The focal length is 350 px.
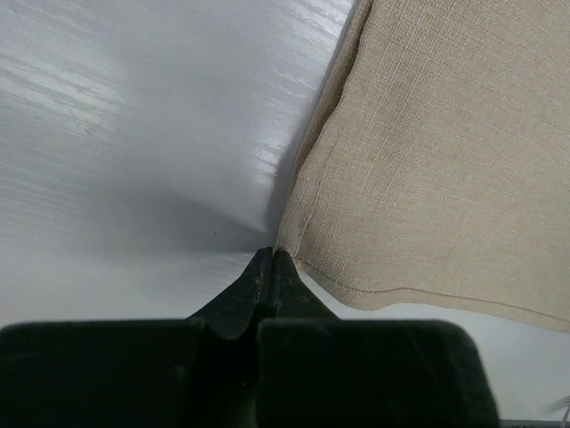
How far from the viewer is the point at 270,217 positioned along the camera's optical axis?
0.145 m

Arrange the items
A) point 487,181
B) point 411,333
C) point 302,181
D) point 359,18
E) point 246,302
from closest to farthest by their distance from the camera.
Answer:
point 411,333 → point 246,302 → point 359,18 → point 302,181 → point 487,181

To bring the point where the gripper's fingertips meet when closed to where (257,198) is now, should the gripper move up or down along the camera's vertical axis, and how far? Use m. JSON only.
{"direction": "up", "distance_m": 0.024}

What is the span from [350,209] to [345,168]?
1.9 cm

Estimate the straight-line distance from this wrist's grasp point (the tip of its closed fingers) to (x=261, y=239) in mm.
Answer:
9

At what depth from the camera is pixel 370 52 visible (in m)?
0.117

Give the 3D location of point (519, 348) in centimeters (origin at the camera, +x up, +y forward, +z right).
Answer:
(-9.9, 26.4, 17.8)

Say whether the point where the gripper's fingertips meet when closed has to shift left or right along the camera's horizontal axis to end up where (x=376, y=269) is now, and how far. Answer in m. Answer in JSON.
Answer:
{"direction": "right", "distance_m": 0.050}

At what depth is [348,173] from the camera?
5.56 inches

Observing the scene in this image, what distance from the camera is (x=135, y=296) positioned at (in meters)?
0.150

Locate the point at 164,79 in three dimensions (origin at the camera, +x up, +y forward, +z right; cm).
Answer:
(4.3, 10.8, -3.8)

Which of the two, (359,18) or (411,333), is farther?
(359,18)

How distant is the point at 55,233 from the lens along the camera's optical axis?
12.6 cm

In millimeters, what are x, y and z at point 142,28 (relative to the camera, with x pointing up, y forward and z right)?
(55, 99, -42)

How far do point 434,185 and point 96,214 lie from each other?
0.139 m

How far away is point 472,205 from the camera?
0.168 metres

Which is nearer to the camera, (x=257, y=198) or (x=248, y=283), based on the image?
(x=248, y=283)

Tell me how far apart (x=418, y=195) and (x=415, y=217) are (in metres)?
0.011

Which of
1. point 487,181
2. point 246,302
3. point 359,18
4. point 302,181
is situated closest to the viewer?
point 246,302

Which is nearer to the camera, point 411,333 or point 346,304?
point 411,333

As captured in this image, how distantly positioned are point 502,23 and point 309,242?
0.109 meters

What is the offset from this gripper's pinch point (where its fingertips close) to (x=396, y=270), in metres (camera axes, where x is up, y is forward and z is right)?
(-0.010, 0.028, 0.062)

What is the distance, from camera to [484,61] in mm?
129

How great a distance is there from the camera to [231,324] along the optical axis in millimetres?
73

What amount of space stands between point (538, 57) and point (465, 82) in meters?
0.031

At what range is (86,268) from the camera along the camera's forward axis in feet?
0.449

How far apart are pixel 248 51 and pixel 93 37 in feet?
0.144
